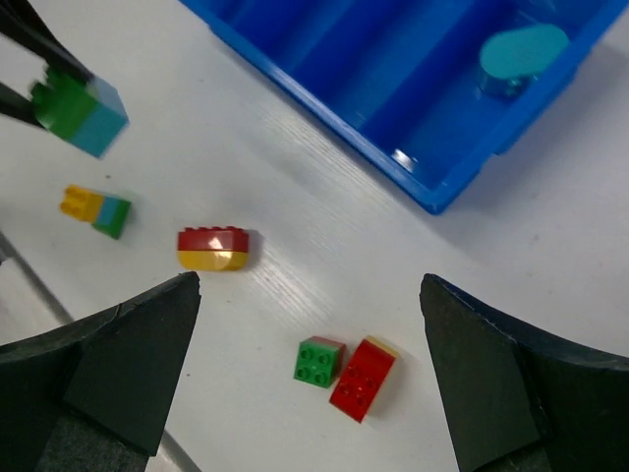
- In the camera's view, which way, left or right, should the teal lego @ [516, 56] be pushed to move it away from the gripper?
A: left
B: right
- B: right
- In OpenGL-style texture coordinates with v = 0 at the bottom of the image, which has the greater v, the teal lego @ [516, 56] or the green brick @ [319, 356]?
A: the teal lego
B: the green brick
- A: the teal lego
- To push the green brick @ [319, 356] away from the teal lego @ [516, 56], should I put my hand on the right or left side of the green brick @ [319, 356], as seen from the camera?
A: right
B: left
- A: right
